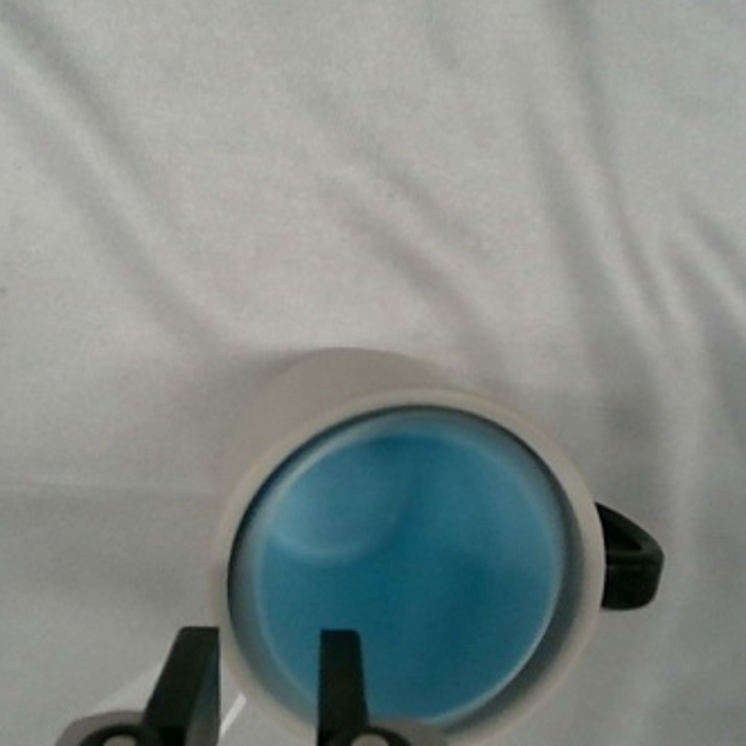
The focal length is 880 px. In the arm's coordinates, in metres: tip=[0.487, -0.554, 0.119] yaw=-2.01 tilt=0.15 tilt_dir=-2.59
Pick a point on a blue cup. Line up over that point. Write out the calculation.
Blue cup: at (406, 555)
Spot straight below the gripper: (257, 612)
Gap right in the image: about 0.046 m
Gap up in the image: about -0.006 m, after correcting for the viewing angle (in raw pixels, the point is above the landing spot)
Image right, in the arm's axes = (cos(yaw), sin(yaw)) = (cos(-2.01), sin(-2.01)) = (-0.425, -0.905)
Image up, in the arm's axes = (-sin(yaw), cos(yaw)) = (0.905, -0.425)
Move = gap right * image right + gap up * image up = 0.046 * (-0.425, -0.905) + (-0.006) * (0.905, -0.425) = (-0.025, -0.039) m
Goal = tip + move = (0.487, -0.554) + (-0.025, -0.039) = (0.462, -0.593) m
Length of the move = sqrt((-0.025)^2 + (-0.039)^2) = 0.046 m
Lined up already (within 0.02 m)? 0.046 >= 0.02, so no
